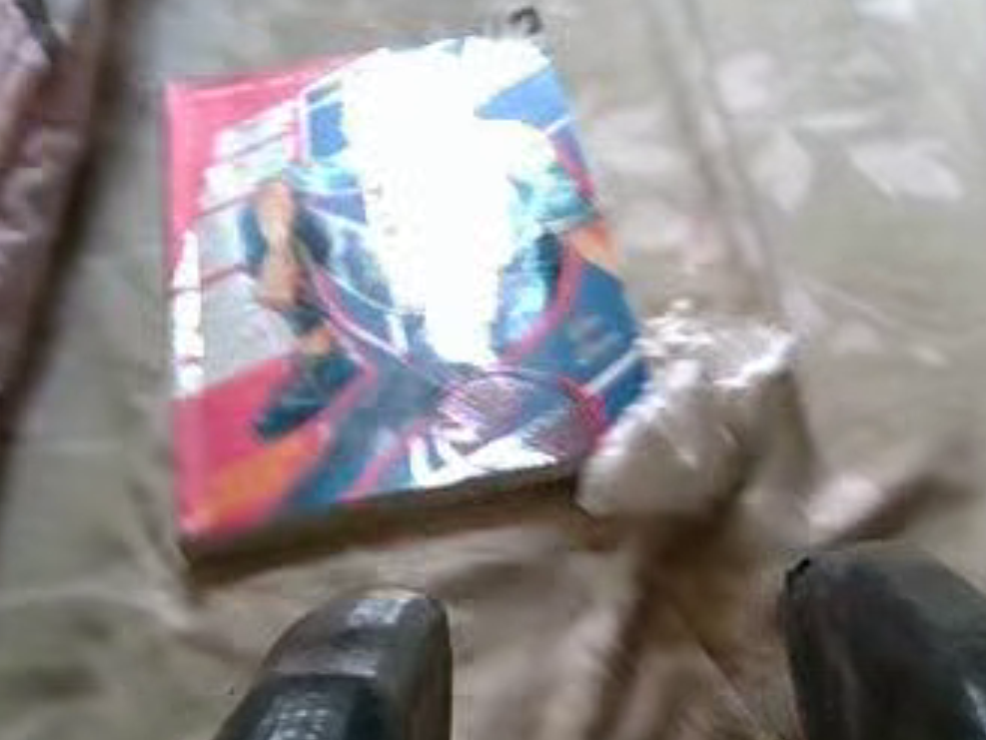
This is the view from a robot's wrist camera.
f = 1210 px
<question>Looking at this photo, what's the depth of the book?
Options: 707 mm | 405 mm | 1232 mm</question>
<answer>405 mm</answer>
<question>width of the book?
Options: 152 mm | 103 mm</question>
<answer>152 mm</answer>
